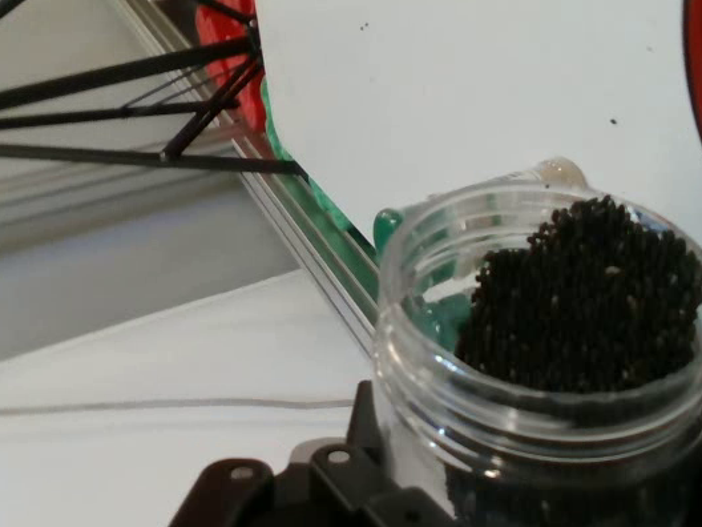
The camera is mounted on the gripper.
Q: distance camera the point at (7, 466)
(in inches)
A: 32.2 inches
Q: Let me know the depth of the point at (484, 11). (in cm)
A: 43.9 centimeters
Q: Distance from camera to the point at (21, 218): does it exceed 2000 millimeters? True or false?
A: false
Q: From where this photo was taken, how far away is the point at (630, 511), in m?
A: 0.131 meters
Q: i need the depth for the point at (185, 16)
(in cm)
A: 174.2 centimeters
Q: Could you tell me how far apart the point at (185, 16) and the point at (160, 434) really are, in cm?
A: 115.7 centimeters
